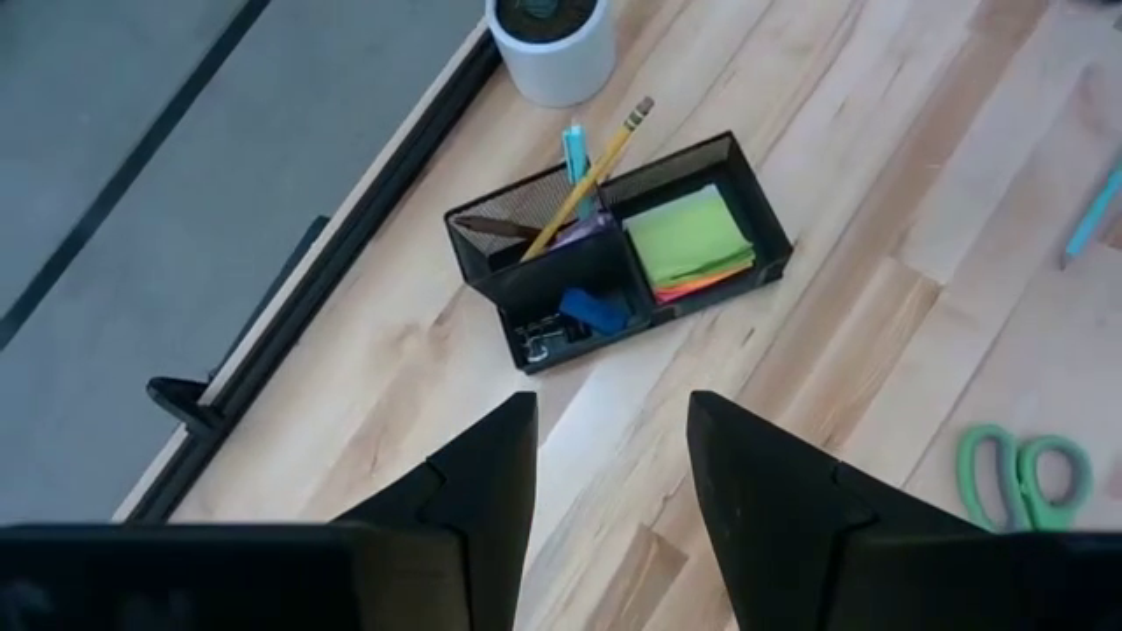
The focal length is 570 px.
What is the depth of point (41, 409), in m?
1.58
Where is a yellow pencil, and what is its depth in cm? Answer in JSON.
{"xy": [609, 158], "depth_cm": 34.7}
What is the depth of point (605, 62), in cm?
46.9
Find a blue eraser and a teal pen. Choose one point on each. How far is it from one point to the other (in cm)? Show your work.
Blue eraser: pixel (589, 309), depth ~ 42.7 cm
Teal pen: pixel (1084, 230), depth ~ 39.4 cm
Offset across the image ~ 35.0 cm
Depth offset = 42.7 - 39.4 = 3.3 cm
Distance = sqrt(offset across the image**2 + depth offset**2) = sqrt(35.0**2 + 3.3**2) = 35.2 cm
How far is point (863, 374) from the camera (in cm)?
40.2
